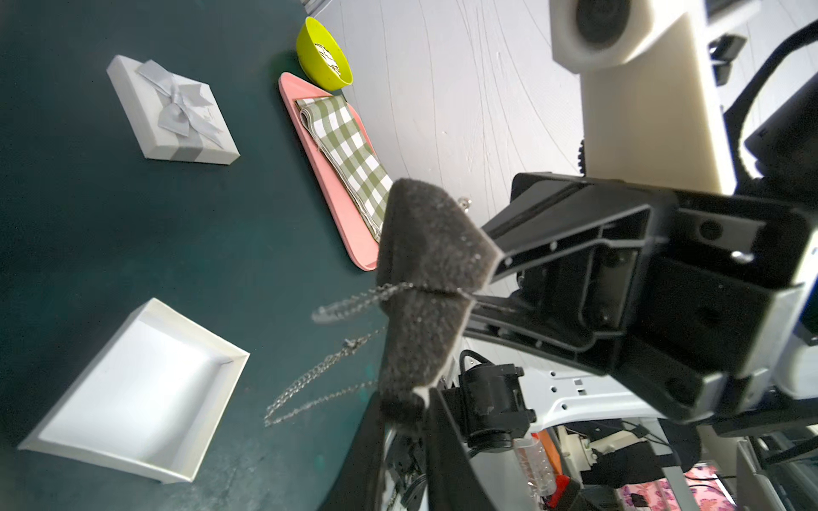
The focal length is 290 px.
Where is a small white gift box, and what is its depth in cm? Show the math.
Pixel: (168, 103)
Endpoints: (132, 127), (212, 92)
Apparent span = √((212 − 132)² + (127 − 92)²) = 87 px
True span ≈ 7.7 cm
Distance = focal length × true span / apparent span = 290 × 7.7 / 87 = 25.7 cm
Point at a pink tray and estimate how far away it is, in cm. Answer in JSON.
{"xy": [362, 245], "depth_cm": 44.7}
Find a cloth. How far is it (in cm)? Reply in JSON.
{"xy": [328, 119], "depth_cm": 47.5}
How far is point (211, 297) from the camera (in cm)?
23.0
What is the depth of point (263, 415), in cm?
23.1
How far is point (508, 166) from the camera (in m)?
0.59
